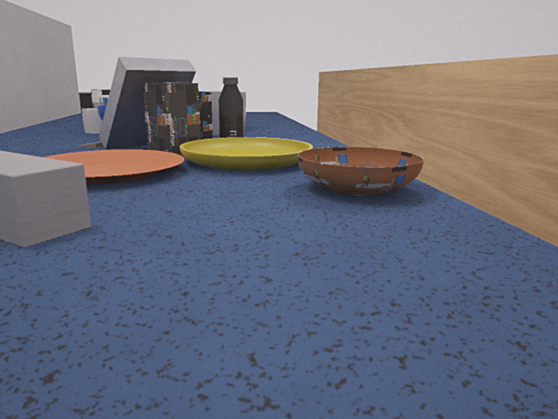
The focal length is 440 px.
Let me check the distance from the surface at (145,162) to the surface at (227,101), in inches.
9

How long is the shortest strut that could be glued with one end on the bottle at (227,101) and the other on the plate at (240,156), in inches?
1

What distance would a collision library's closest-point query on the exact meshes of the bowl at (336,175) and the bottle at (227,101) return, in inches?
12

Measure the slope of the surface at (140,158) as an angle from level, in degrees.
19

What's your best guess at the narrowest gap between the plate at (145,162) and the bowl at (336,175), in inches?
7

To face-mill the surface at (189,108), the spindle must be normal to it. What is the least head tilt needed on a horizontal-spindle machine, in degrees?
0

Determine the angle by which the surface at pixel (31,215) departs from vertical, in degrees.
0

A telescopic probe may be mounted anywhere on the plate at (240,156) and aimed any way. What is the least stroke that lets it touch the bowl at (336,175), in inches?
2

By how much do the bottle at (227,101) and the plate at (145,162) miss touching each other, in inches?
7

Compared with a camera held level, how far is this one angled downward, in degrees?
16

